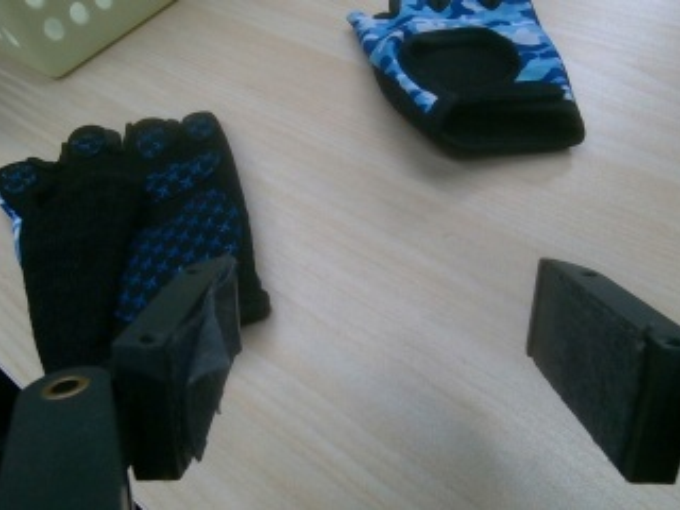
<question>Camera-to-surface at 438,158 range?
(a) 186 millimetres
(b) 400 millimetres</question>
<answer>(a) 186 millimetres</answer>
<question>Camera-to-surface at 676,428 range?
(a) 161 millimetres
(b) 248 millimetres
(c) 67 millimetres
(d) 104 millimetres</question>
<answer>(c) 67 millimetres</answer>
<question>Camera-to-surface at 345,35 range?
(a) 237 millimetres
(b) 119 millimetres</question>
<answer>(a) 237 millimetres</answer>
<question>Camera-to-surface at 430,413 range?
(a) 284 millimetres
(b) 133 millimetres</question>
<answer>(b) 133 millimetres</answer>
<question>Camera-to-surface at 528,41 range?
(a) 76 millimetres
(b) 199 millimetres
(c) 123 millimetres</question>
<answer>(b) 199 millimetres</answer>
